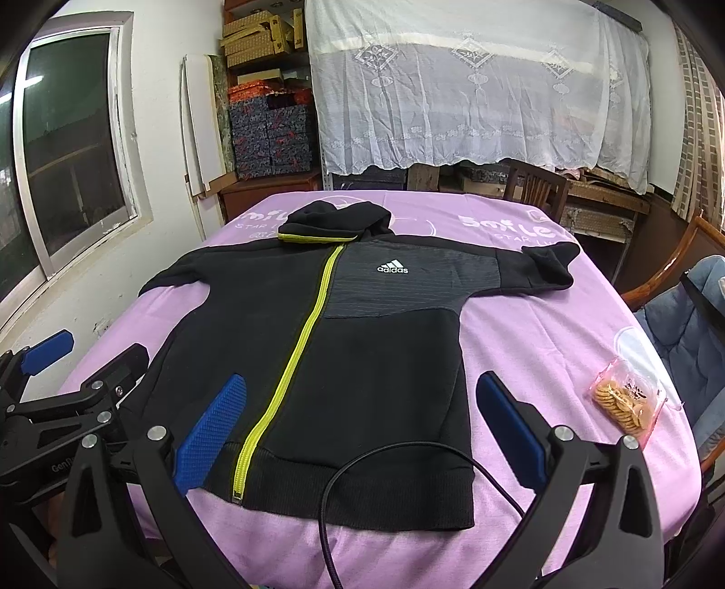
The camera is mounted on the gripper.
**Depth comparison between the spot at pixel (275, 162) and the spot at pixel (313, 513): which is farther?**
the spot at pixel (275, 162)

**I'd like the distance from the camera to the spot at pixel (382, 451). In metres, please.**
roughly 0.195 meters

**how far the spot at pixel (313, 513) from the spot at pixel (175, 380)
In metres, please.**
roughly 0.208 meters

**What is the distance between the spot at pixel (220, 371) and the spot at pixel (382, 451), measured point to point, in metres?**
roughly 0.187 meters

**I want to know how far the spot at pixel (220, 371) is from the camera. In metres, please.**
roughly 0.265 meters

